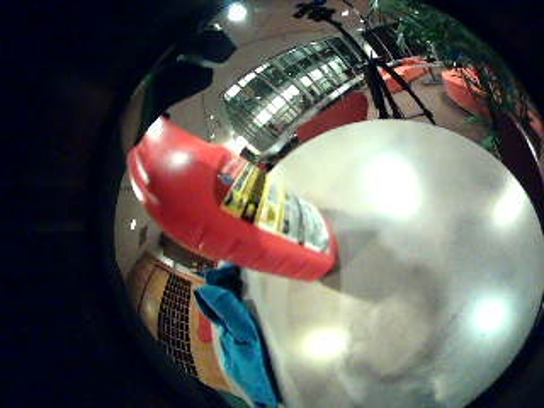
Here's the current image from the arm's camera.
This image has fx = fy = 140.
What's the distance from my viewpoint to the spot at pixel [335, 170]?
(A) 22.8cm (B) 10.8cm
(A)
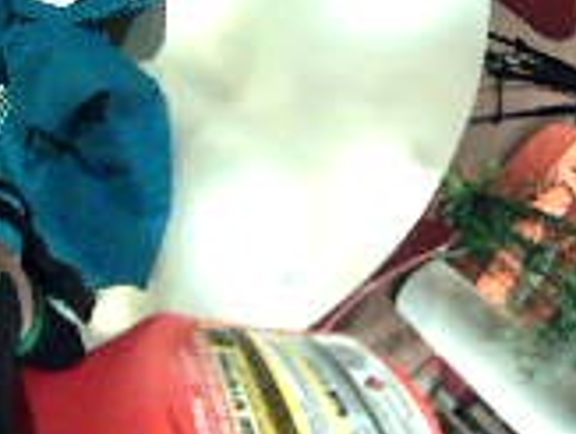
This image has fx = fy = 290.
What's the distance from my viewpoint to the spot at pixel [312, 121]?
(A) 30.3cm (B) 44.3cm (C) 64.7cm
(A)
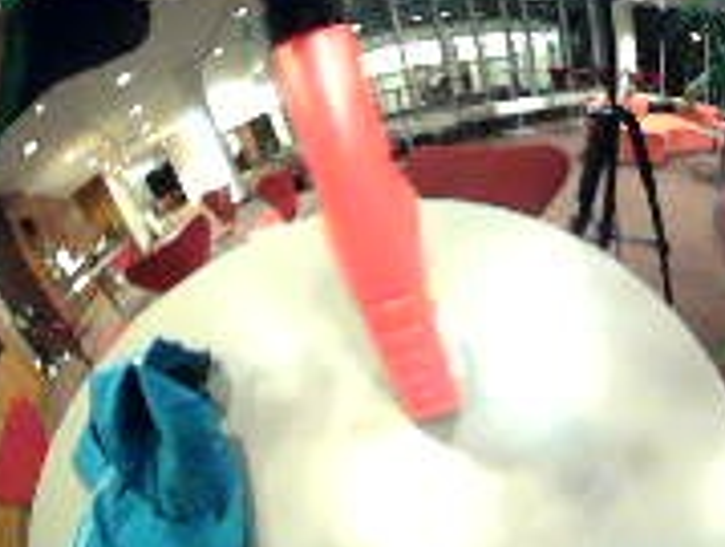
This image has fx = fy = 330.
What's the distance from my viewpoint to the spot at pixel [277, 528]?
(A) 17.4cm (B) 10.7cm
(A)
